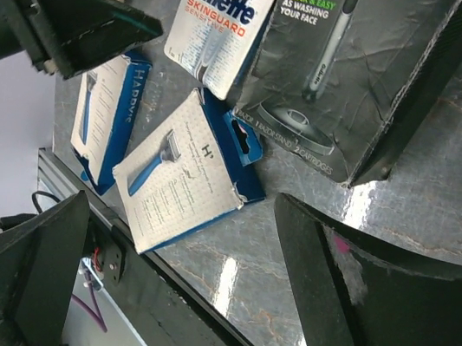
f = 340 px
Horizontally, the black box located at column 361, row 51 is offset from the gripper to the right.
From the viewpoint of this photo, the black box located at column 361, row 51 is 0.18 m away.
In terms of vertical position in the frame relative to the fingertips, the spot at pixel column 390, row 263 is further down.
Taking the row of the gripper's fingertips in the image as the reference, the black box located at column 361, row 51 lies above it.
